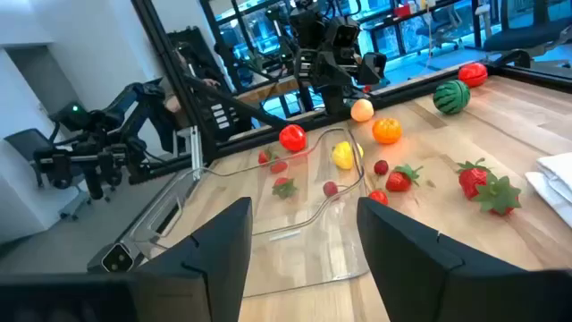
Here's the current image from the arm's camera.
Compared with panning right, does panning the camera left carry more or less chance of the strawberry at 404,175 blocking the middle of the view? less
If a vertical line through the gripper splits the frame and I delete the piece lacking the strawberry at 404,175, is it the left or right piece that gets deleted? left
